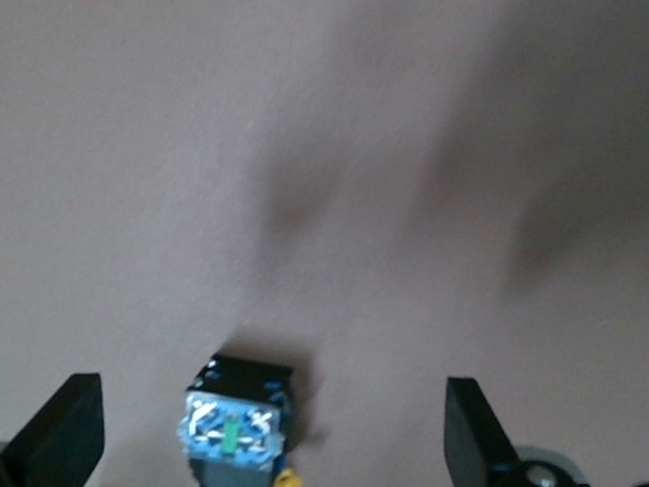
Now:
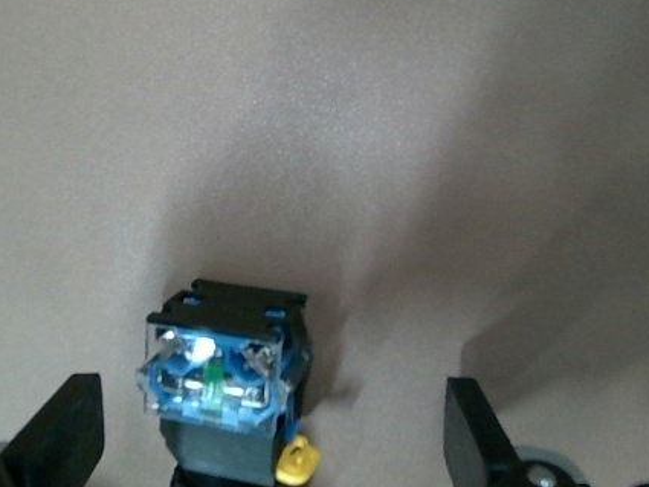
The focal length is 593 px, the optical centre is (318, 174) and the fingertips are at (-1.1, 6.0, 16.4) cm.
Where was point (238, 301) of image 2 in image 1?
[246, 375]
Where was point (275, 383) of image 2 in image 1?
[273, 435]
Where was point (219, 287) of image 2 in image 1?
[230, 362]
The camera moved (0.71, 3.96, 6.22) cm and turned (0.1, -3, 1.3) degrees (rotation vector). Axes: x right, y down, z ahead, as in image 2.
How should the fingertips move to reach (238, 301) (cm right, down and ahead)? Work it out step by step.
In image 1: (246, 375)
Lens distortion: small
With the camera's turn undone = (246, 375) rotated by (-0.1, 3, -1.3) degrees = (282, 376)
Disparity in y = 376 - 301 = 75 px
Pixels from centre = 376 - 174 = 202 px
Depth = (focal length · move down - pixels from centre · move ahead) / disparity = (593 · 3.96 - 202 · 6.22) / 75 = (2348.28 - 1256.44) / 75 = 1091.84 / 75 = 14.6 cm
Right of the camera = (x - centre x) · depth / focal length = (238 - 318) · 14.6 / 593 = -2.0 cm
Down from the camera = (y - centre y) · depth / focal length = (301 - 174) · 14.6 / 593 = 3.1 cm
From the fingertips = (right, down, depth) - fingertips = (-2.0, 3.1, 14.6) - (-1.1, 6.0, 16.4) = (-0.9, -2.9, -1.8) cm
Between the fingers? no
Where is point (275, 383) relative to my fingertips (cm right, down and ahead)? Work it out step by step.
In image 1: (273, 435)
Lens distortion: small
With the camera's turn undone = (273, 435) rotated by (-0.1, 3, -1.3) degrees = (310, 436)
Disparity in y = 436 - 383 = 53 px
Pixels from centre = 436 - 174 = 262 px
Depth = (focal length · move down - pixels from centre · move ahead) / disparity = (593 · 3.96 - 262 · 6.22) / 53 = (2348.28 - 1629.64) / 53 = 718.64 / 53 = 13.6 cm
Right of the camera = (x - centre x) · depth / focal length = (275 - 318) · 13.6 / 593 = -1.0 cm
Down from the camera = (y - centre y) · depth / focal length = (383 - 174) · 13.6 / 593 = 4.8 cm
From the fingertips = (right, down, depth) - fingertips = (-1.0, 4.8, 13.6) - (-1.1, 6.0, 16.4) = (0.1, -1.2, -2.8) cm
Between the fingers? maybe
